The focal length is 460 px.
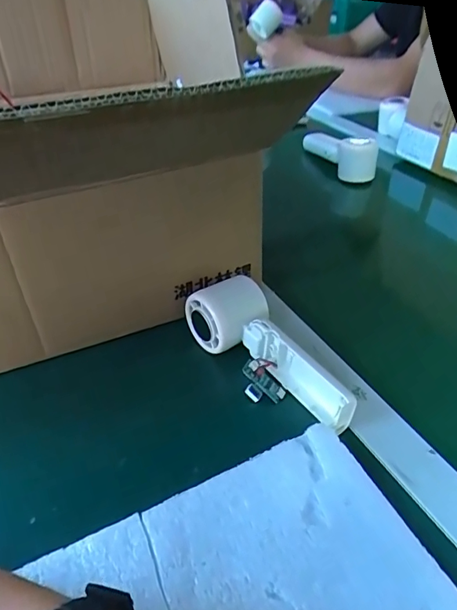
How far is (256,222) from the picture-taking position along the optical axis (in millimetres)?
416

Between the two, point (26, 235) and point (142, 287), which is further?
point (142, 287)

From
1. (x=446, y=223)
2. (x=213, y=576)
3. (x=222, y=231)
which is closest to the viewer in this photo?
(x=213, y=576)

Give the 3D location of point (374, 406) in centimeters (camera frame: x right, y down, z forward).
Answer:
(11.6, 8.1, 36.9)

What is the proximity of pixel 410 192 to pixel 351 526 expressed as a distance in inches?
24.35

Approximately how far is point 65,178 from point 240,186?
0.476ft

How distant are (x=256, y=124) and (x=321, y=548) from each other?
272mm

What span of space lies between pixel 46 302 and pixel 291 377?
0.21 meters

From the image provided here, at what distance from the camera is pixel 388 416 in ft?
1.18

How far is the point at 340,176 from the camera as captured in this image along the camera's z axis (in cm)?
71.4

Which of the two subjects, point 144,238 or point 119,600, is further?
point 144,238

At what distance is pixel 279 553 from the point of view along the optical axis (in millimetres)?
269

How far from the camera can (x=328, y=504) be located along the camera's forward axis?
11.39 inches

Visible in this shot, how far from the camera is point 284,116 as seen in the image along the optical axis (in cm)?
31.9

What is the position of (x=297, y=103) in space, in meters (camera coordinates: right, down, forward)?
(0.045, -0.131, 0.301)

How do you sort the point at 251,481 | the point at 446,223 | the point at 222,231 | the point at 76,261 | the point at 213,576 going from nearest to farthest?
the point at 213,576 < the point at 251,481 < the point at 76,261 < the point at 222,231 < the point at 446,223

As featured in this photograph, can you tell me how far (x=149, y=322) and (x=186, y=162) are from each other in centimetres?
15.8

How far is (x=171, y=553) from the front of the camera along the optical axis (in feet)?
0.88

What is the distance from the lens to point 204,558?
0.27m

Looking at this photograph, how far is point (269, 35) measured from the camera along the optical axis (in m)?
1.06

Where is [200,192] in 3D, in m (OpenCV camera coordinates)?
(-0.022, -0.090, 0.371)

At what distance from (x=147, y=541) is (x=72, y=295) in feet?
0.66

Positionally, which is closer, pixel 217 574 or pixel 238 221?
pixel 217 574
